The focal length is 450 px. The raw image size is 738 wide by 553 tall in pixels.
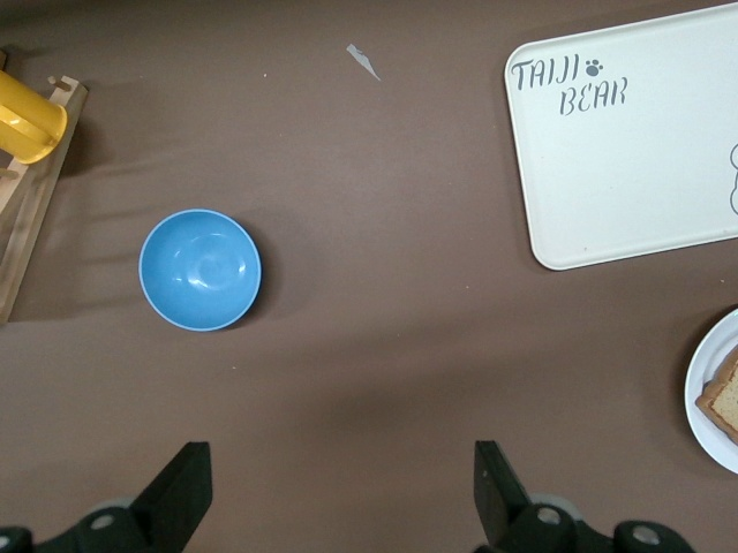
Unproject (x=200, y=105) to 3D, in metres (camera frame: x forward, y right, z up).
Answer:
(0.522, -0.203, 0.207)

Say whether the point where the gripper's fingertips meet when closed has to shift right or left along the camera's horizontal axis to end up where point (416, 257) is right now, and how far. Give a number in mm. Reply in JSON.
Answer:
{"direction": "right", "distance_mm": 63}

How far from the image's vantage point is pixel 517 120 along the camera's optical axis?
519 mm

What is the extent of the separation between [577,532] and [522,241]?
464 mm

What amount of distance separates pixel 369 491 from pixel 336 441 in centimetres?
7.6

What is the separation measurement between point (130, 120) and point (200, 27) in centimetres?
13.6

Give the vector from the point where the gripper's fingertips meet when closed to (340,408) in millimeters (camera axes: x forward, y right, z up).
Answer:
(383, -29, -93)

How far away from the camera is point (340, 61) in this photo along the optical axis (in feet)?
1.70

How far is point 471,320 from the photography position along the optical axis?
53.9 cm

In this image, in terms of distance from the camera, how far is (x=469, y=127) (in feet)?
1.71

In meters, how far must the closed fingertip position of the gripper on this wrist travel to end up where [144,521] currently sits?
0.07

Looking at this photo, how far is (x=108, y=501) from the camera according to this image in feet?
1.83

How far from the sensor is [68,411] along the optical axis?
0.55 m

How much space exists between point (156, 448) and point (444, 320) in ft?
1.28

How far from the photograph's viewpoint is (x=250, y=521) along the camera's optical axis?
559 mm

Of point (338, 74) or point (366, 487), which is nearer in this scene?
point (338, 74)

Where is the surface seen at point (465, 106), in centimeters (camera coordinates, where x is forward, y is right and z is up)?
(52.0, 10.8, 20.5)

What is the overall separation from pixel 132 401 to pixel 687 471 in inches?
27.39

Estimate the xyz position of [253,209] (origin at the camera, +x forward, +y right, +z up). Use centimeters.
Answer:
(53.0, -14.2, 8.6)

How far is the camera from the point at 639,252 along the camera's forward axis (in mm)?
530

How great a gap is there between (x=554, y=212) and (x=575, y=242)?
45 millimetres

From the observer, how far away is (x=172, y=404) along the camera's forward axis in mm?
549

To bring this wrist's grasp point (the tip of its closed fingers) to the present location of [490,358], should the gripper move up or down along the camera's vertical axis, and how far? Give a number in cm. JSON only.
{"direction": "down", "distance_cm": 3.2}

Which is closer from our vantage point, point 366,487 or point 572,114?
point 572,114
